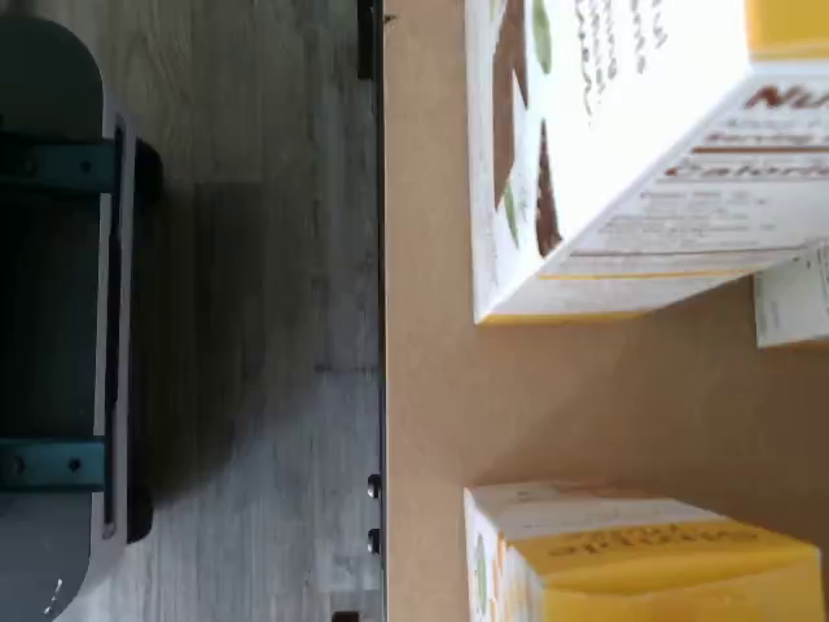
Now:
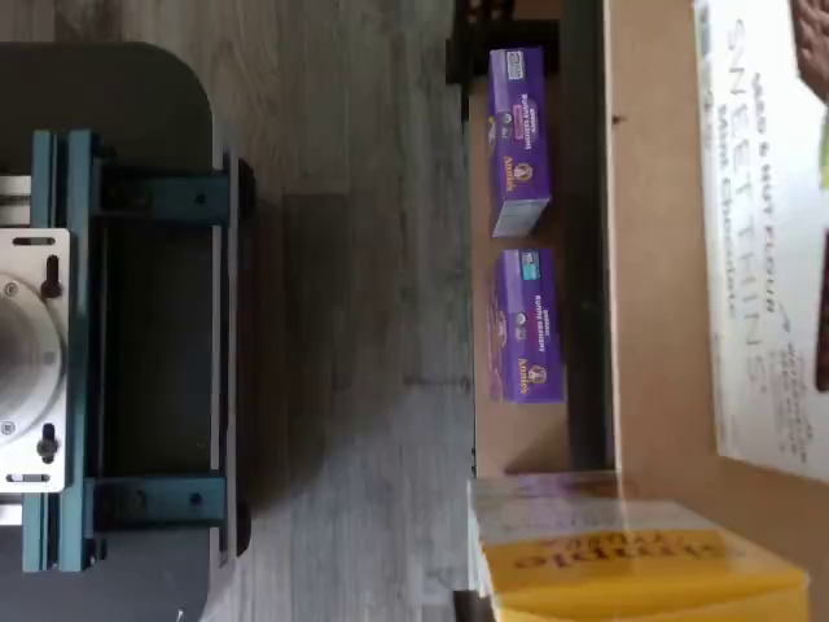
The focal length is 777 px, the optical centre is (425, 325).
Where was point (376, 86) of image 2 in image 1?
[289, 80]
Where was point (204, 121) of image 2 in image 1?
[94, 92]
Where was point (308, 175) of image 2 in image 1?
[221, 165]
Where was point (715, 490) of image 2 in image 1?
[477, 357]
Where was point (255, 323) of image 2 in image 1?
[165, 311]
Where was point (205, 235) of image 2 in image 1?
[94, 204]
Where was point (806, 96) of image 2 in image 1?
out of view
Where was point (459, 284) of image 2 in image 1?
[370, 274]
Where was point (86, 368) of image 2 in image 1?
out of view
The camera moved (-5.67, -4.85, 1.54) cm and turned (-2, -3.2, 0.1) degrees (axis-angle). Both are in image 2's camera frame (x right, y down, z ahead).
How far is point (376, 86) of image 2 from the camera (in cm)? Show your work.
Same point in image 1: (289, 80)
Lens distortion: small
With the camera's turn undone = (289, 80) rotated by (2, 3.2, -0.1) degrees = (332, 52)
Disparity in x = 332 − 376 = -44 px
Pixels from centre = 332 − 425 = -93 px
Depth = (focal length × move right − pixels from centre × move ahead) ÷ disparity = (777 × (-5.67) − (-93) × 1.54) ÷ (-44) = (-4405.59 − (-143.22)) ÷ (-44) = -4262.37 ÷ (-44) = 96.9 cm
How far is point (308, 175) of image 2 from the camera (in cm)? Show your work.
Same point in image 1: (221, 165)
Lens distortion: small
With the camera's turn undone = (221, 165) rotated by (2, 3.2, -0.1) degrees = (265, 139)
Disparity in x = 265 − 308 = -43 px
Pixels from centre = 265 − 425 = -160 px
Depth = (focal length × move right − pixels from centre × move ahead) ÷ disparity = (777 × (-5.67) − (-160) × 1.54) ÷ (-43) = (-4405.59 − (-246.4)) ÷ (-43) = -4159.19 ÷ (-43) = 96.7 cm
